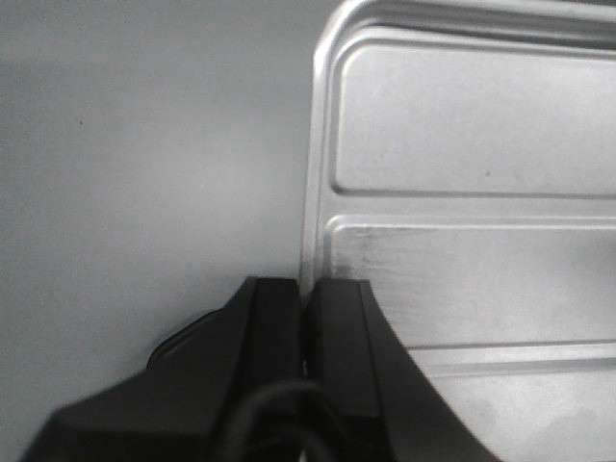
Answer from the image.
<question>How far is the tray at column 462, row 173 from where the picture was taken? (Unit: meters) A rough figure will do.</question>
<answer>0.15 m</answer>
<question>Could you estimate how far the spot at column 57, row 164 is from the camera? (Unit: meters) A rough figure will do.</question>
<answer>1.00 m</answer>
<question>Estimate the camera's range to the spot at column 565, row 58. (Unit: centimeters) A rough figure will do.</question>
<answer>15 cm</answer>
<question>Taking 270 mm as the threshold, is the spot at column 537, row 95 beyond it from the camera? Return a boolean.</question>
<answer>false</answer>
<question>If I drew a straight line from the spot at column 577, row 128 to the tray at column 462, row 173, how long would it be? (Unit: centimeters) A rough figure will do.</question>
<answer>4 cm</answer>
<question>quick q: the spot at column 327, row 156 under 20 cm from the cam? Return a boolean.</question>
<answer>true</answer>
